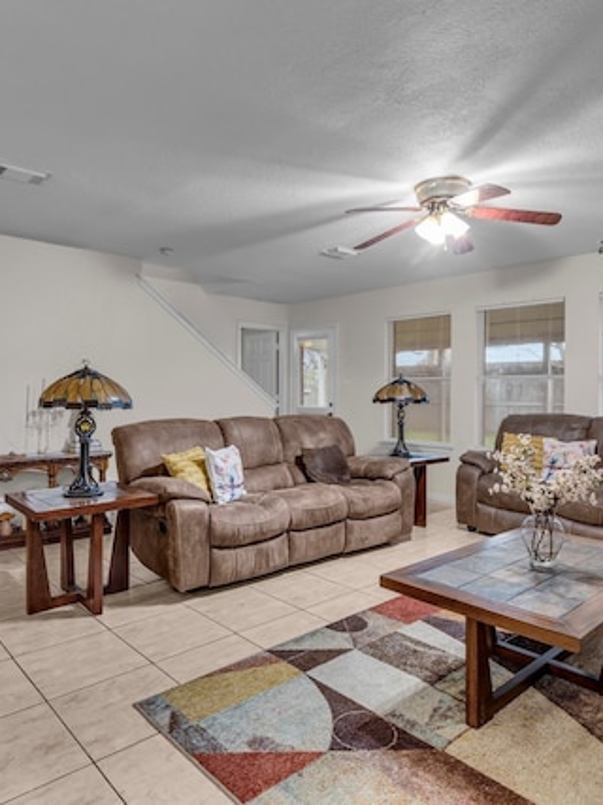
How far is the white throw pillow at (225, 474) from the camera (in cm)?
393.8
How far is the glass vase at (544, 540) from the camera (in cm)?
257.2
